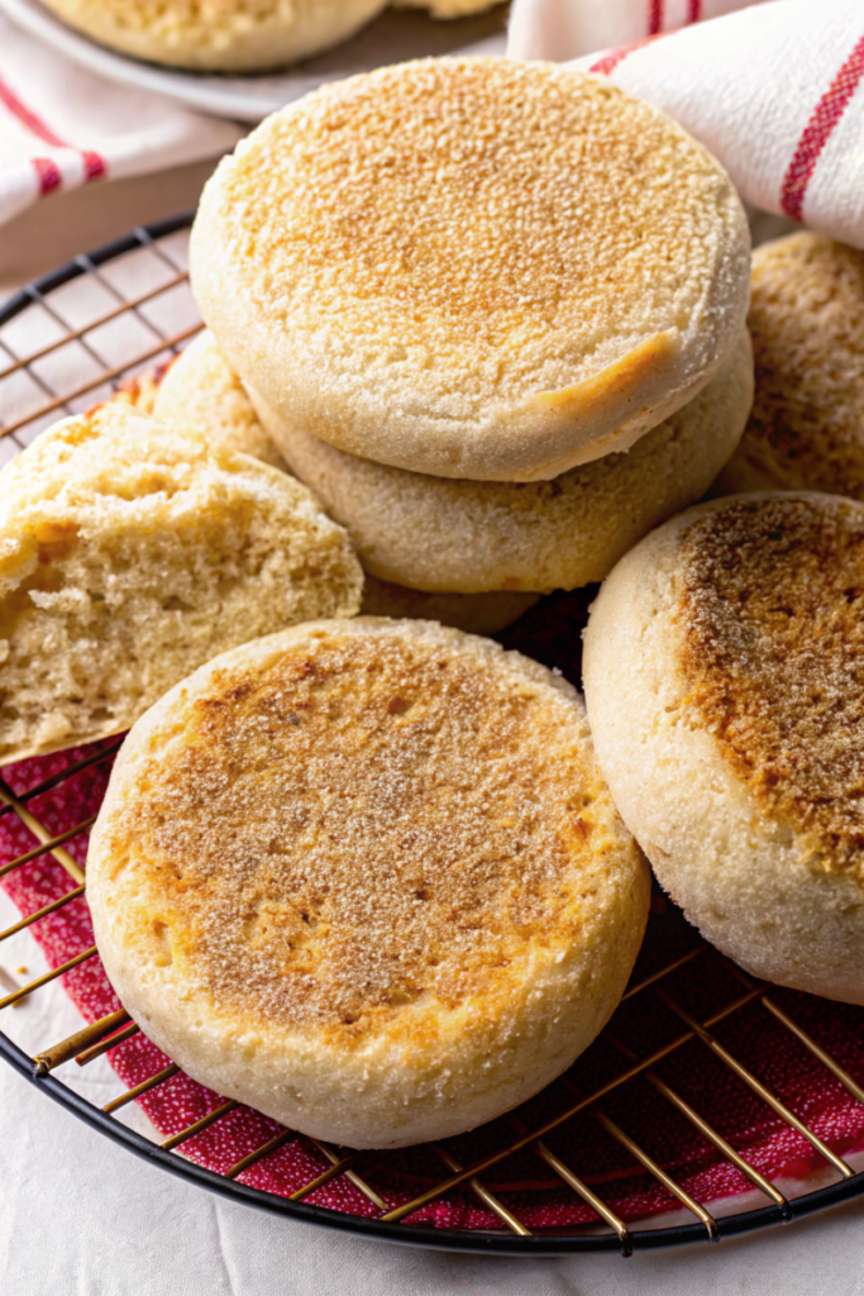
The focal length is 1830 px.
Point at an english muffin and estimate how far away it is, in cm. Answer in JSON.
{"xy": [367, 881], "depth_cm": 28.6}
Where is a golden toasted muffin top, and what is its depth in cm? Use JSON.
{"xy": [477, 222], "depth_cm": 30.8}
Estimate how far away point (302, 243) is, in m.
0.306
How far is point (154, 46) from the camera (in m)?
0.436
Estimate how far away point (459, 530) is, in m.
0.313
